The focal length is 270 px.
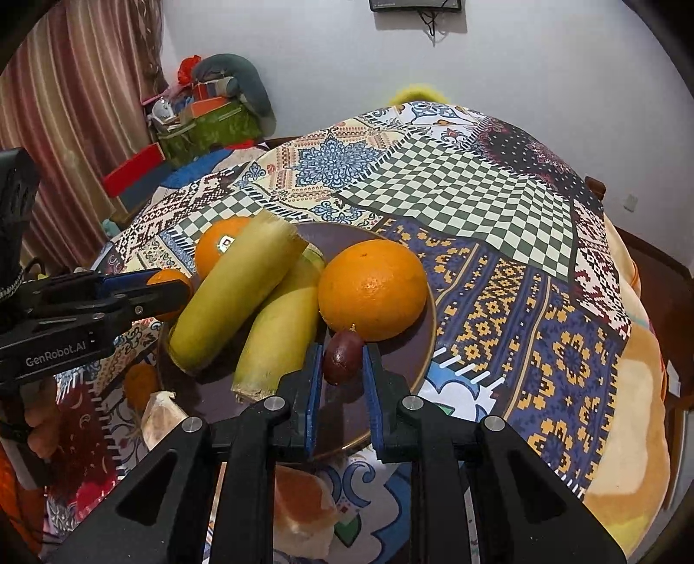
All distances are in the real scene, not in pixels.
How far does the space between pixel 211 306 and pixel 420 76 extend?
131.5 centimetres

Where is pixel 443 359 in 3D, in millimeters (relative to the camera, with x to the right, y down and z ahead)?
(60, 41, 141)

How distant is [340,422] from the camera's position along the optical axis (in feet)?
0.398

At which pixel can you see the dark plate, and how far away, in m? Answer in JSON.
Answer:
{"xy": [427, 347], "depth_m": 0.137}

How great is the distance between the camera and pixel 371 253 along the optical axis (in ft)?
0.473

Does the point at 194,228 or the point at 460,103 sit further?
the point at 460,103

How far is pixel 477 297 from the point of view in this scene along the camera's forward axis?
16.5 centimetres

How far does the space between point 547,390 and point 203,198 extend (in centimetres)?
42.9

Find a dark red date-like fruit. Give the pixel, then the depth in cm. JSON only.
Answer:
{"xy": [343, 357], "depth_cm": 11.5}

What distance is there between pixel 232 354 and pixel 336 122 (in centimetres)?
145.7

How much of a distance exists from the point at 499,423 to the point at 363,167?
0.336 metres

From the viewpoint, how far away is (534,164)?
0.995 ft

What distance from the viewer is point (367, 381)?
94 millimetres

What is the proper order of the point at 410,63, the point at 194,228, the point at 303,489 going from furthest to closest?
the point at 410,63 > the point at 194,228 > the point at 303,489

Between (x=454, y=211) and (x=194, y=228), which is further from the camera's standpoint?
(x=194, y=228)

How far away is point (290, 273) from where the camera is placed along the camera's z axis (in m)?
0.158

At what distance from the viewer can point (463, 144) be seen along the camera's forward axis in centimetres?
33.6

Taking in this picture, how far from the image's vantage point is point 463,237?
0.221m

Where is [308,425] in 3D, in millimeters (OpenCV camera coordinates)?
(-9, 41, 73)
